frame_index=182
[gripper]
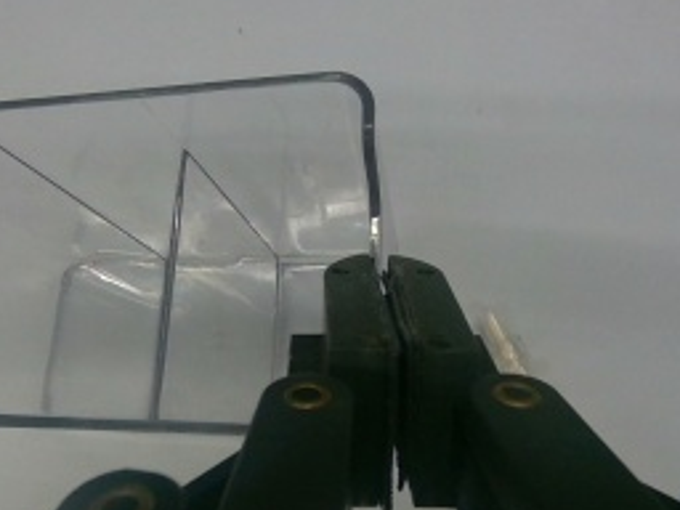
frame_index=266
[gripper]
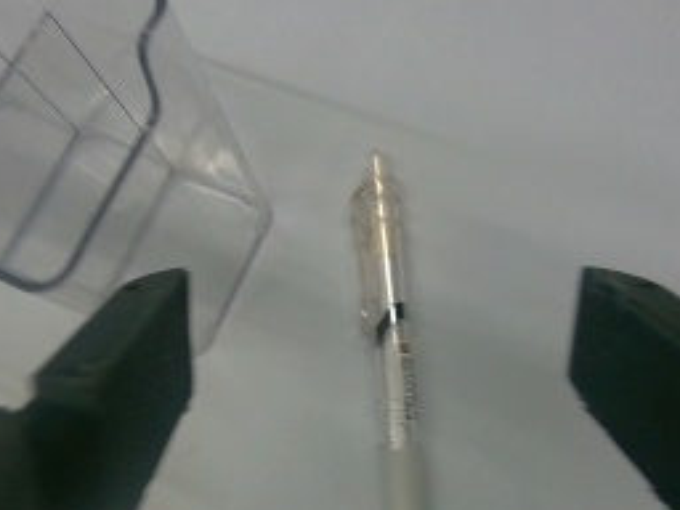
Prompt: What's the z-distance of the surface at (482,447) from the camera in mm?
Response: Estimated at 168 millimetres.

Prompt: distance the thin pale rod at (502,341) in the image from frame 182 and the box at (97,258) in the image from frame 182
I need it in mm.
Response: It comes to 145 millimetres.

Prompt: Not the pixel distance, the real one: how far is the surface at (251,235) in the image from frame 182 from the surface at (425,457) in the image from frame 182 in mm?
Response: Approximately 136 millimetres.

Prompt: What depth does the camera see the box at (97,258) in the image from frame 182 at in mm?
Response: I'd estimate 209 millimetres.

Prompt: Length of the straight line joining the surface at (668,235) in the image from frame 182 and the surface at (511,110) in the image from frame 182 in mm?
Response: I get 67 millimetres.

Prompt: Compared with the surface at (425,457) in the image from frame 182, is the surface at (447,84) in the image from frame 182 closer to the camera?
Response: No.

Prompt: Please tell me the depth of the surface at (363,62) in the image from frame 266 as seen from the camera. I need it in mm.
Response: That's 215 millimetres.

